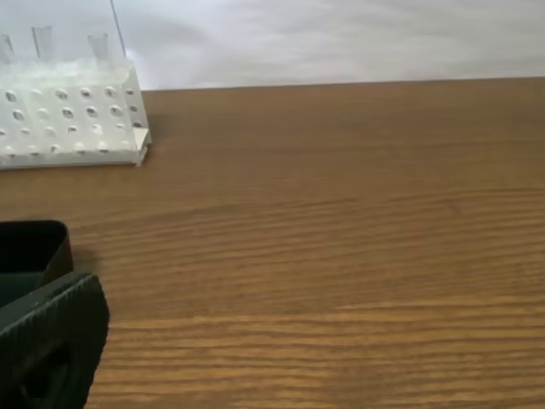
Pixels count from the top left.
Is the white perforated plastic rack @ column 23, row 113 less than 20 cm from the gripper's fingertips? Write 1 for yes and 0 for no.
0
